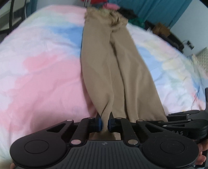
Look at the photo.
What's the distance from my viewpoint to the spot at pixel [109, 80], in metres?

0.203 metres

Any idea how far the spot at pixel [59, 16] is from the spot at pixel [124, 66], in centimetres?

40.8 centimetres

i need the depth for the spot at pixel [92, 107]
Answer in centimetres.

18.1 centimetres

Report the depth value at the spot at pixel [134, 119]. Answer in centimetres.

18.5 centimetres

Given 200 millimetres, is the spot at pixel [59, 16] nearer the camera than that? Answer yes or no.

No

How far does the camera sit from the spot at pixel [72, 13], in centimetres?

37.5 centimetres

